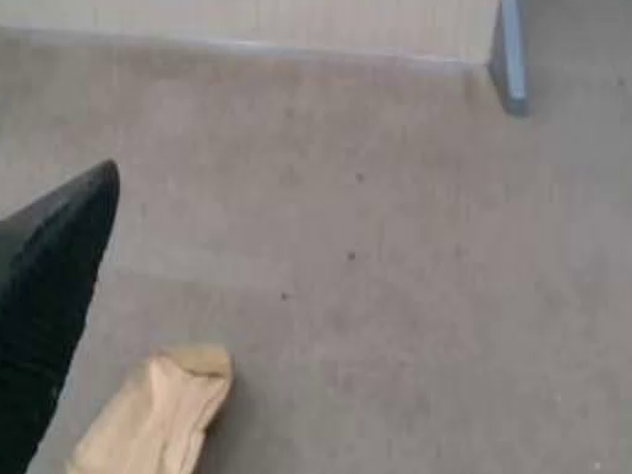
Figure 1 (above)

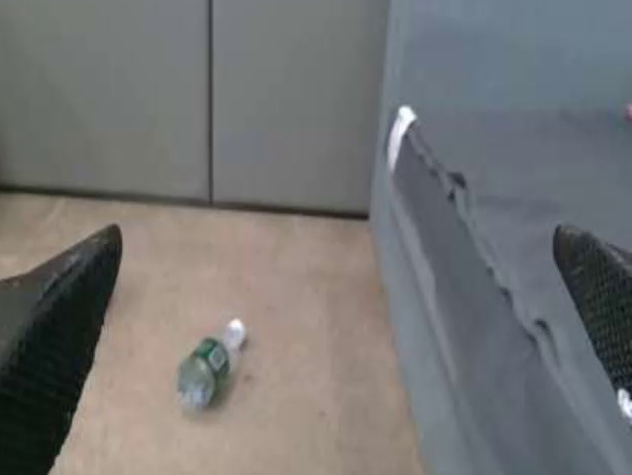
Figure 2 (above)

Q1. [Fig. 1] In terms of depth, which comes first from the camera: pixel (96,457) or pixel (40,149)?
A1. Pixel (96,457)

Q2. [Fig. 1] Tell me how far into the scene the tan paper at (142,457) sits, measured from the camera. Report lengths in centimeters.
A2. 50.3 cm

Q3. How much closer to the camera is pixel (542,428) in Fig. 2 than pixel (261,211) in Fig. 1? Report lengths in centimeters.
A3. 43.5 cm

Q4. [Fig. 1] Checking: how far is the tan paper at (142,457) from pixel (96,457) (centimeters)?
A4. 5.0 cm

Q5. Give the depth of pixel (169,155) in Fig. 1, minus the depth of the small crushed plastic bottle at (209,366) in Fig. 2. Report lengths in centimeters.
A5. 14.0 cm

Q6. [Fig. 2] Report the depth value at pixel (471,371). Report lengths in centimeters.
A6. 46.2 cm

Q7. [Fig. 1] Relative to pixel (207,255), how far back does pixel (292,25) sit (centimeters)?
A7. 36.1 cm

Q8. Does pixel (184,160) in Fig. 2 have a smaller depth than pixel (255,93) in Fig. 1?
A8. No

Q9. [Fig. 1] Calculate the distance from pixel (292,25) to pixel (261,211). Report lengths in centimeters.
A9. 40.2 cm

